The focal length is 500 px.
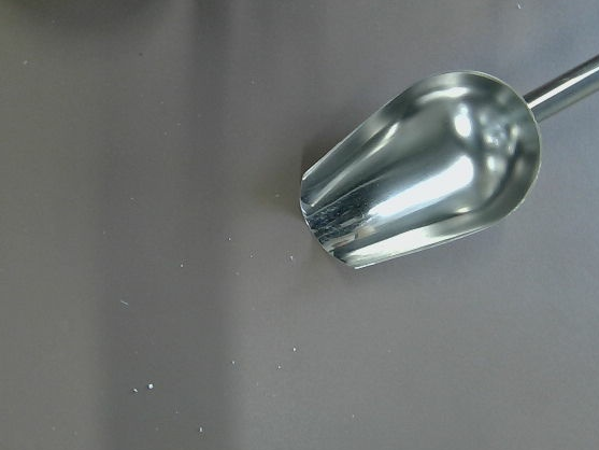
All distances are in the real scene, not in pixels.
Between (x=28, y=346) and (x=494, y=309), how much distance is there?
0.32 meters

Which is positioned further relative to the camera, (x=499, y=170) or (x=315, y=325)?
(x=315, y=325)

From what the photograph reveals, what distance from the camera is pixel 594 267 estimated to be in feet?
1.12

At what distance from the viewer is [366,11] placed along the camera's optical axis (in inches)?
12.90

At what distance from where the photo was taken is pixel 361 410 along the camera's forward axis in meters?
0.35

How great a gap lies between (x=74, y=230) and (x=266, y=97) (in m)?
0.16

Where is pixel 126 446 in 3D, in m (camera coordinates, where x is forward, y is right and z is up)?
(0.344, -0.120, -0.153)

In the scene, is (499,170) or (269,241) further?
(269,241)

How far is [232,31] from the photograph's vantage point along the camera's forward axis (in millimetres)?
327

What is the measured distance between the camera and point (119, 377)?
0.34m

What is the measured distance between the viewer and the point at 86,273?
0.34 metres

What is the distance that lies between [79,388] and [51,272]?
82mm

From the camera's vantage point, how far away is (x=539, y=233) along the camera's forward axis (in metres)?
0.34

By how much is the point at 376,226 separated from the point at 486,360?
122 millimetres

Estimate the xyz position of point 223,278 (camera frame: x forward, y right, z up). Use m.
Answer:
(0.338, -0.052, -0.036)

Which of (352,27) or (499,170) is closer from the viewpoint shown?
(499,170)

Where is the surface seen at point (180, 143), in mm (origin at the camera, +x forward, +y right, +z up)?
(331, -80, 55)

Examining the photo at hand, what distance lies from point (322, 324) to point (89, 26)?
0.833 ft

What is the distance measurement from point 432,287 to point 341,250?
7.0 centimetres

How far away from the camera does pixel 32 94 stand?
327 millimetres

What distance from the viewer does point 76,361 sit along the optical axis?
34.0 cm
